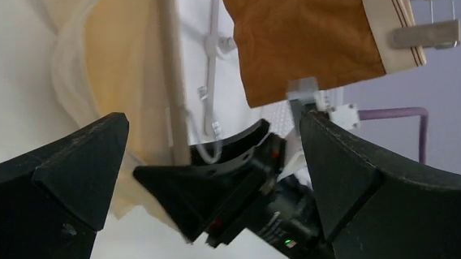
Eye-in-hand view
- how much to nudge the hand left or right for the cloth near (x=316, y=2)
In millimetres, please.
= 108 to the right
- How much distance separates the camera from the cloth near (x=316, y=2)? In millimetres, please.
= 356
